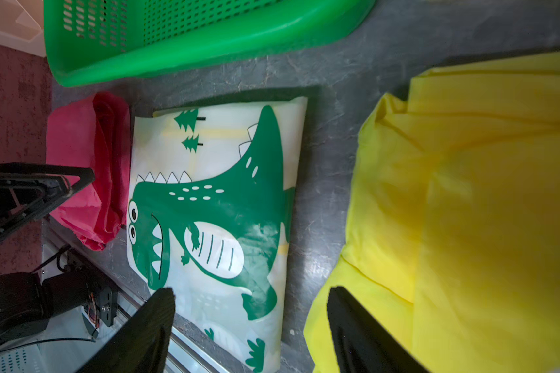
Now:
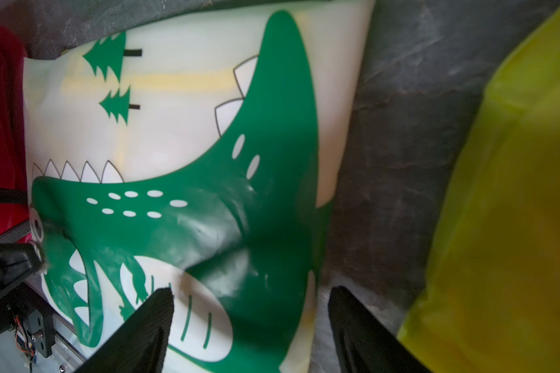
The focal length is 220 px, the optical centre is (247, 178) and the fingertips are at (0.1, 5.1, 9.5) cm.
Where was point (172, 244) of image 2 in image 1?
[215, 213]
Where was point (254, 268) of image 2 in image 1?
[255, 222]
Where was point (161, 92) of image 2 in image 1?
[214, 137]
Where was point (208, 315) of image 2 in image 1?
[231, 250]
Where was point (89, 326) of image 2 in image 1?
[159, 274]
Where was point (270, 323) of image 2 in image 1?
[262, 252]
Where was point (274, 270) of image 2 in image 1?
[264, 222]
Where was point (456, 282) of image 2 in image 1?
[356, 229]
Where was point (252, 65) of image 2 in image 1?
[255, 127]
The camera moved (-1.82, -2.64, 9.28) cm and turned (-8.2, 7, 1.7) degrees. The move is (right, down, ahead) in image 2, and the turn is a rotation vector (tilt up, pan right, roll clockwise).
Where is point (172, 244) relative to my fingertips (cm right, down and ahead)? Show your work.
Match in image 1: (215, 213)
Lens distortion: small
Without the rotation = (215, 213) rotated by (8.2, -7, -1.7) degrees = (188, 183)
Disparity in y = 183 - 244 = -61 px
Pixels from centre = 183 - 178 = 5 px
Depth = (focal length × move down - pixels from centre × move ahead) / disparity = (220 × (-2.64) - 5 × 9.28) / (-61) = (-580.8 - 46.4) / (-61) = -627.2 / (-61) = 10.3 cm
Right of the camera ≈ -3.5 cm
Down from the camera ≈ 2.9 cm
Offset = (right, down, depth) - fingertips = (-3.5, 2.9, 10.3) - (0.1, 5.1, 9.5) = (-3.6, -2.2, 0.8) cm
Would closing now pinch that exact spot? no
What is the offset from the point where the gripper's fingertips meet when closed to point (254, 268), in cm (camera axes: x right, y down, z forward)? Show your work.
Match in image 1: (255, 222)
Lens distortion: small
Without the rotation = (255, 222) rotated by (8.2, -7, -1.7) degrees = (229, 190)
Disparity in y = 190 - 268 = -78 px
Pixels from centre = 190 - 178 = 12 px
Depth = (focal length × move down - pixels from centre × move ahead) / disparity = (220 × (-2.64) - 12 × 9.28) / (-78) = (-580.8 - 111.36) / (-78) = -692.16 / (-78) = 8.9 cm
Right of the camera ≈ 0.3 cm
Down from the camera ≈ 3.4 cm
Offset = (right, down, depth) - fingertips = (0.3, 3.4, 8.9) - (0.1, 5.1, 9.5) = (0.2, -1.7, -0.6) cm
Would closing now pinch that exact spot? maybe
